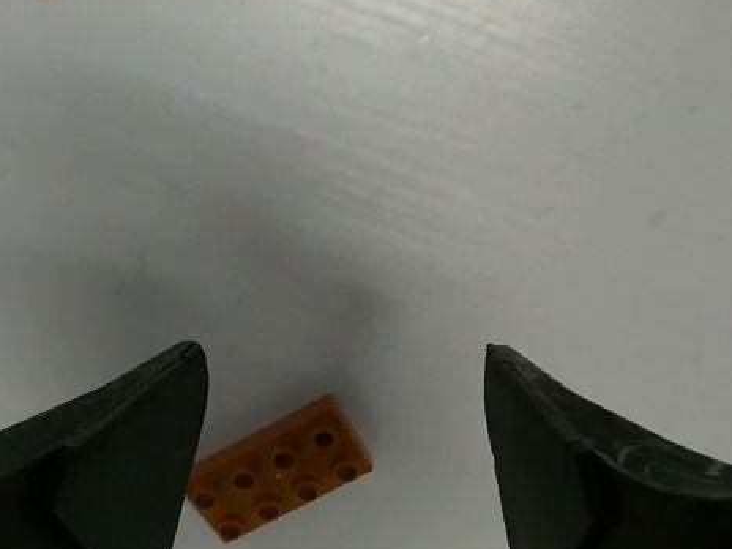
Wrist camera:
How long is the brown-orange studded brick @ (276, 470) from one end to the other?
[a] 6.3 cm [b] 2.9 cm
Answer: a
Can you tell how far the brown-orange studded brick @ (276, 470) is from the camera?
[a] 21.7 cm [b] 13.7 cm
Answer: a
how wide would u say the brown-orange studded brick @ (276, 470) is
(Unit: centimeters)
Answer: 3.2 cm.
